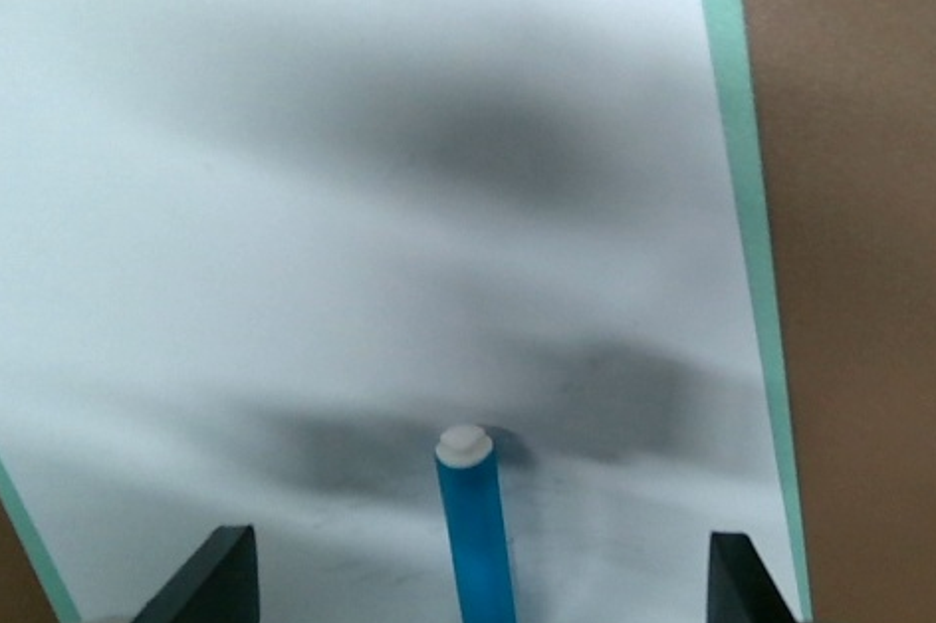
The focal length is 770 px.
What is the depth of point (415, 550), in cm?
22.1
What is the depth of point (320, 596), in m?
0.23
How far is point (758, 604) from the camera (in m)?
0.12
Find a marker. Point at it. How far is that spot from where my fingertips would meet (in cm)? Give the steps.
Where the fingertips would meet: pixel (489, 550), depth ≈ 16.4 cm
Marker: pixel (480, 588), depth ≈ 21.0 cm
Forward = object depth - fingertip depth = 21.0 - 16.4 = 4.6 cm
Right of the fingertips ≈ -0.5 cm
Down from the fingertips ≈ 2.7 cm
Total distance = √(forward² + right² + down²) = √(4.6² + (-0.5)² + 2.7²) = 5.4 cm
